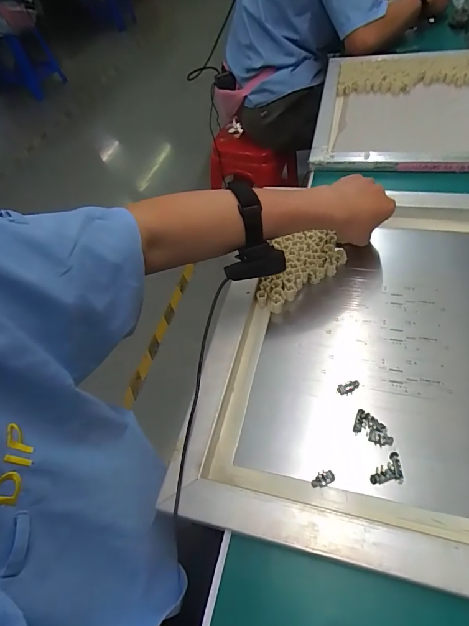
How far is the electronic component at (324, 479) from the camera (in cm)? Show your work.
Edge pixels: (312, 487), (333, 472)
Real span ~ 2.5 cm
Span in the image = sqrt((333 - 312)**2 + (487 - 472)**2) = 26 px
Focal length ~ 370 px
Depth = focal length * real span / span in the image = 370 * 2.5 / 26 = 35.6 cm
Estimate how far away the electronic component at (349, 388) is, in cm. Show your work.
Edge pixels: (336, 391), (359, 384)
Real span ~ 2.8 cm
Span in the image = sqrt((359 - 336)**2 + (391 - 384)**2) = 24 px
Depth = focal length * real span / span in the image = 370 * 2.8 / 24 = 43.2 cm
